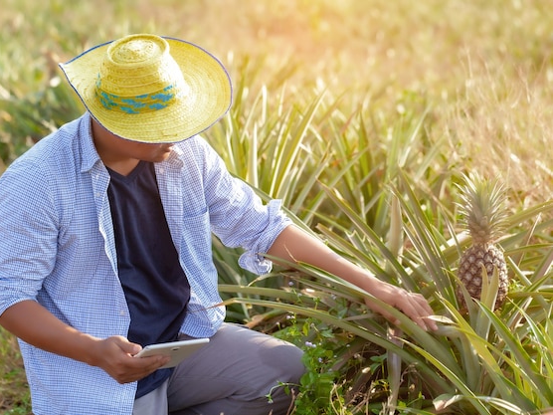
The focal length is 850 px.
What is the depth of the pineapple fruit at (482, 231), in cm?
249.0
